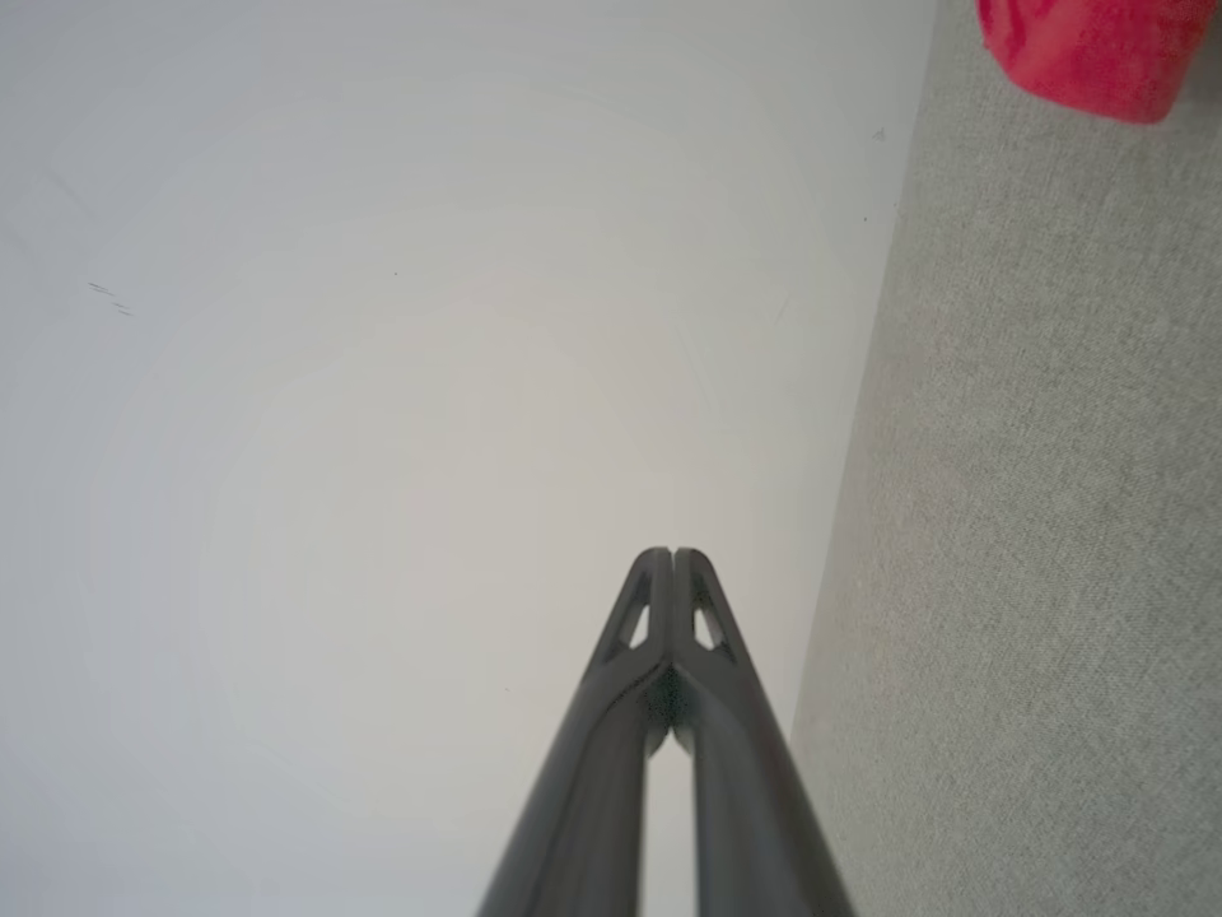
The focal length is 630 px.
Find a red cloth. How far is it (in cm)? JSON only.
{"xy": [1095, 55], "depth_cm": 12.5}
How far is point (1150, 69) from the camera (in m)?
0.123
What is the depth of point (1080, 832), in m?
0.178
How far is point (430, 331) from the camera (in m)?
0.569
